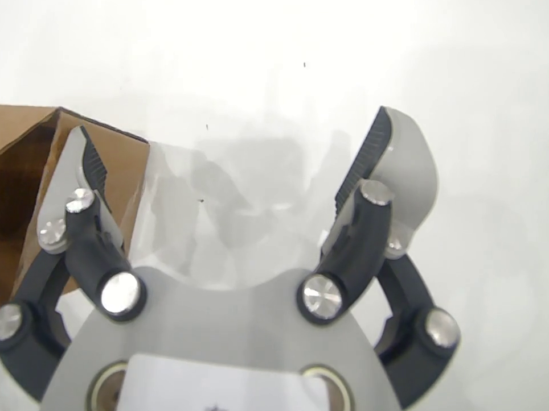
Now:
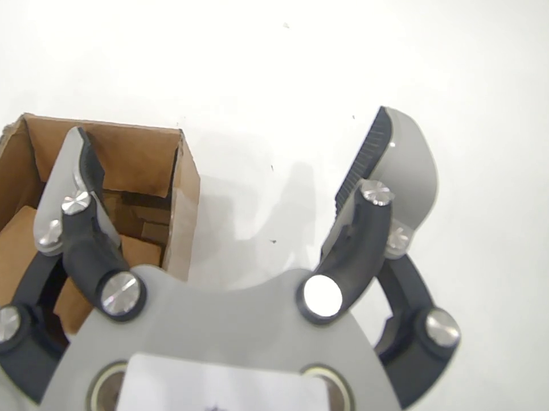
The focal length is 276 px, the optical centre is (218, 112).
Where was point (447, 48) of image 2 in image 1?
out of view
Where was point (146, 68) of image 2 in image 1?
[95, 35]
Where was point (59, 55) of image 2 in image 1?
[24, 34]
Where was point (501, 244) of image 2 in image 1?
[471, 211]
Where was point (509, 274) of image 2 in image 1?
[475, 247]
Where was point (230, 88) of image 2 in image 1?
[172, 47]
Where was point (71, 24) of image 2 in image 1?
[34, 0]
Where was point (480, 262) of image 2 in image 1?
[435, 231]
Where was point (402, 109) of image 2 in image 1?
[365, 50]
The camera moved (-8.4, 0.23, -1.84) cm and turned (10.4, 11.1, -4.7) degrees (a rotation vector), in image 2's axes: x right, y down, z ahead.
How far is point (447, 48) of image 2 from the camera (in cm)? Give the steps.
Match in image 1: out of view, so can't triangulate
Depth ~ 24.8 cm
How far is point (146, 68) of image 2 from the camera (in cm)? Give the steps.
Match in image 1: (95, 35)
Lens distortion: small
With the camera's turn undone = (95, 35) rotated by (-10.4, -11.1, 4.7) degrees = (36, 69)
Shift in x = 36 - 146 = -110 px
Pixels from centre = 36 - 218 = -182 px
Depth = (focal length * move right - pixels from centre * move ahead) / shift = (276 * (-8.4) - (-182) * (-1.84)) / (-110) = (-2318.4 - 334.88) / (-110) = -2653.28 / (-110) = 24.1 cm
